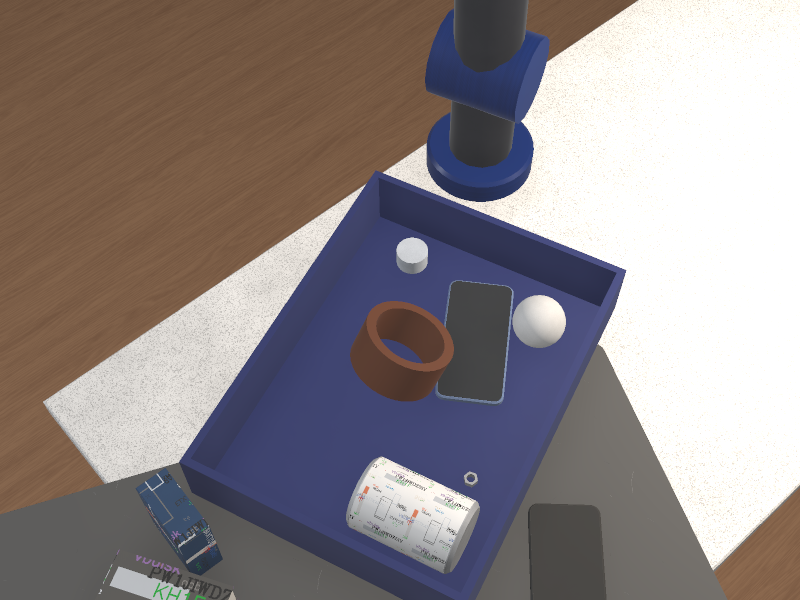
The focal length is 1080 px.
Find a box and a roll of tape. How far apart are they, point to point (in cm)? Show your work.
Box: at (180, 522), depth ≈ 97.4 cm
Roll of tape: at (410, 334), depth ≈ 115.6 cm
Difference in the image plane ≈ 26.6 cm
Depth difference = 115.6 − 97.4 = 18.2 cm
Total distance = √(difference in the image plane² + depth difference²) = √(26.6² + 18.2²) = 32.2 cm
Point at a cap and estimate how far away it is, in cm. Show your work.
Position in the image: (412, 255)
Edge pixels: (412, 238), (412, 273)
Span in the image = 273 − 238 = 35 px
Real span ≈ 4.0 cm
Distance from the camera = focal length × real span ÷ span in the image = 1080 × 4.0 ÷ 35 = 123.4 cm
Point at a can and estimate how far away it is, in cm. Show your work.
Position in the image: (412, 514)
Edge pixels: (356, 486), (467, 541)
Span in the image = √((467 − 356)² + (541 − 486)²) = 124 px
Real span ≈ 11.5 cm
Distance from the camera = focal length × real span ÷ span in the image = 1080 × 11.5 ÷ 124 = 100.2 cm
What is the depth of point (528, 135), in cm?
129.6
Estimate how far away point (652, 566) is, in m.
1.04
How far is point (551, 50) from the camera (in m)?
2.75
